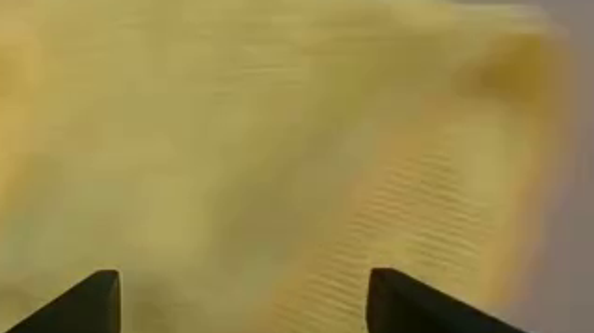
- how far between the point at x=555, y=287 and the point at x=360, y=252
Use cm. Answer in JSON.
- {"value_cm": 4.0}
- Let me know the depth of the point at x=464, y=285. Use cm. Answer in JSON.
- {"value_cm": 13.3}
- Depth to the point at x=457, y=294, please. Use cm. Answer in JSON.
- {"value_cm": 13.2}
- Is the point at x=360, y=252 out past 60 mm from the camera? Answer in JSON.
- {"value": true}
